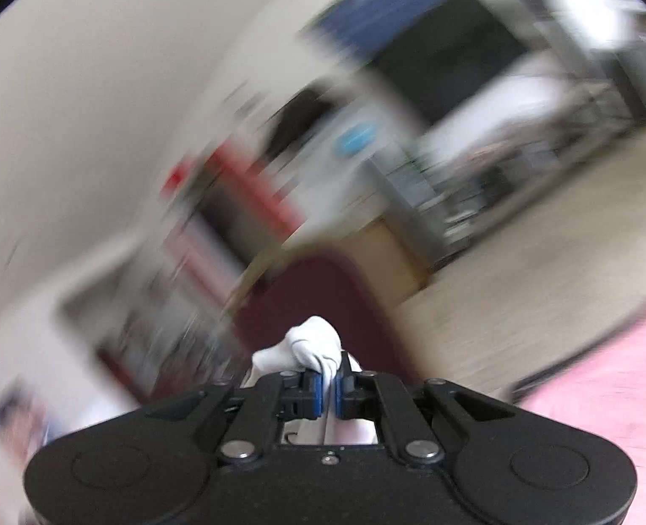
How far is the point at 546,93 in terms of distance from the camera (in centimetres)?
149.3

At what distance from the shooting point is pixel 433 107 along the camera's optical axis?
1.805 metres

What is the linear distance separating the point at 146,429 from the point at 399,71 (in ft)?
7.350

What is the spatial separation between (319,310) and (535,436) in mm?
479

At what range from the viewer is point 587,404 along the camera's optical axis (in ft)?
0.939

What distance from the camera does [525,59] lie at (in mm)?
1459

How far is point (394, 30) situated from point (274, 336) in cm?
211.1

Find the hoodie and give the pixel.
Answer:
[313, 343]

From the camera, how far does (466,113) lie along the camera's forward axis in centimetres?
175.2

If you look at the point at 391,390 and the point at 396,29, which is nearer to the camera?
the point at 391,390

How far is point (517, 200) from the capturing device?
1.737 metres

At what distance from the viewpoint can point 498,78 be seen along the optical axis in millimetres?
1590

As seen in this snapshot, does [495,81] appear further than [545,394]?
Yes

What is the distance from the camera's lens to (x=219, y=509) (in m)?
0.037

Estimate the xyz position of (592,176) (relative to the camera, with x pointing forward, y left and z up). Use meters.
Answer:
(1.251, -1.518, 0.532)

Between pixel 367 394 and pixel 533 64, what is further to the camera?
pixel 533 64

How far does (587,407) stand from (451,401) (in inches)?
16.58

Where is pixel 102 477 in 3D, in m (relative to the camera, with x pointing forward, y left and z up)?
(0.037, 0.042, -0.038)
